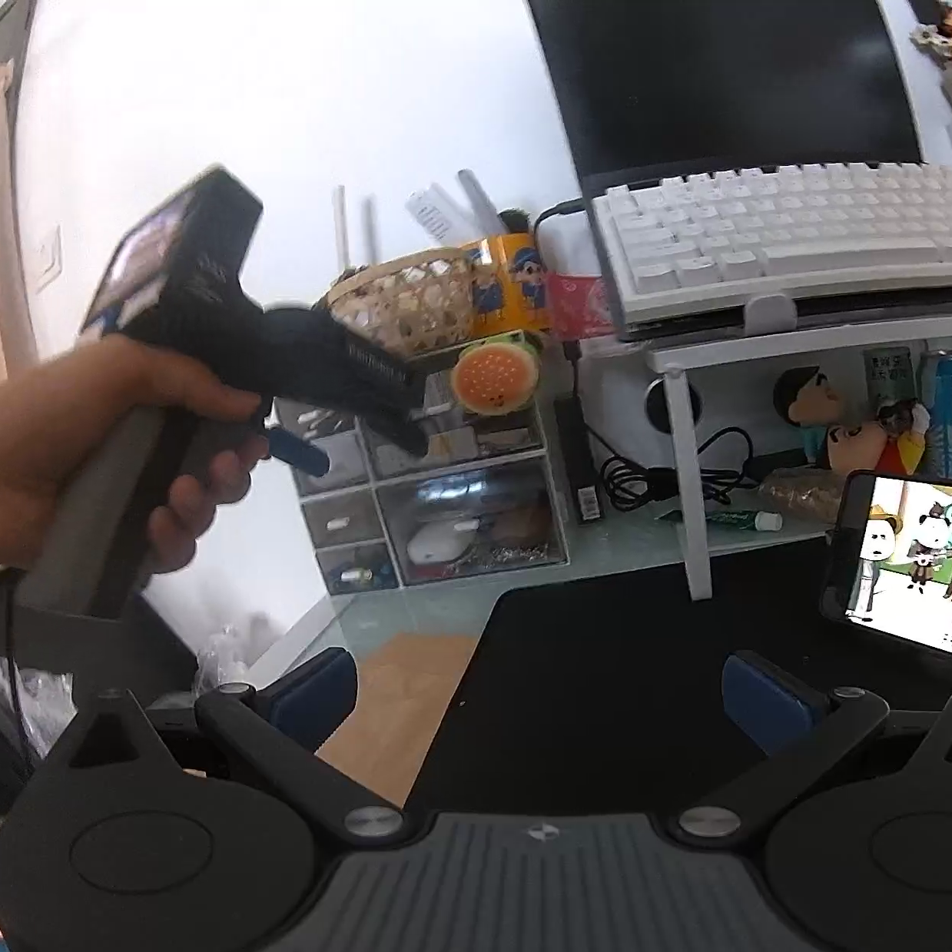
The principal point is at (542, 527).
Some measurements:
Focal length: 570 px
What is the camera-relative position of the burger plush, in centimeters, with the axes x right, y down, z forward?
(-3.5, -9.5, 38.3)
